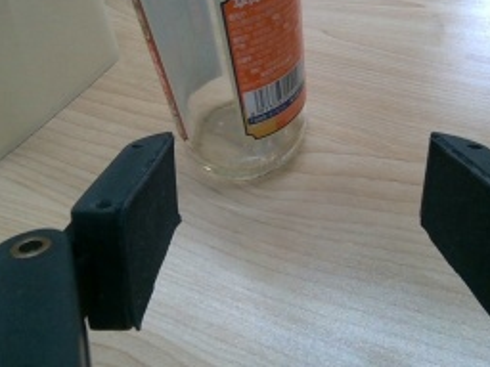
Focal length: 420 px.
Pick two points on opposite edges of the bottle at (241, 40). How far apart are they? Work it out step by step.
True size ≈ 5.6 cm
Opposite edges: (147, 45), (300, 37)
Size in the image = √((300 - 147)² + (45 - 37)²) = 153 px
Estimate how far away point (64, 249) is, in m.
0.063
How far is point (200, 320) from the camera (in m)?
0.151
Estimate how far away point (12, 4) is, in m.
0.205
